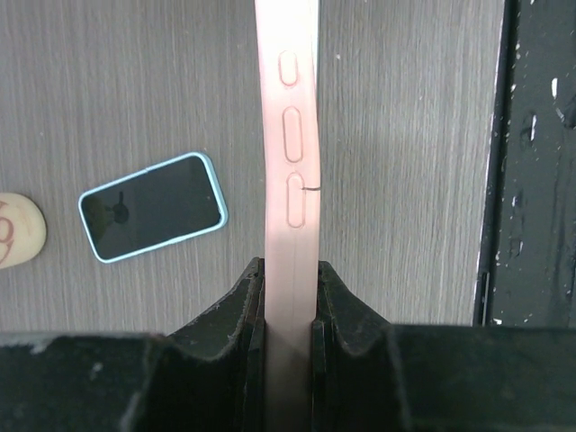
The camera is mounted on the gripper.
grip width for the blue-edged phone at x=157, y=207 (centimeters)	7.6
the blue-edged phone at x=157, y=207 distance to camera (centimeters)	37.8
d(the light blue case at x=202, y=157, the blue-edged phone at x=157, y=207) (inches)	2.7
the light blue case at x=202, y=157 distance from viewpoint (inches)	14.1
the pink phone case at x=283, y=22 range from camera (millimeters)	86
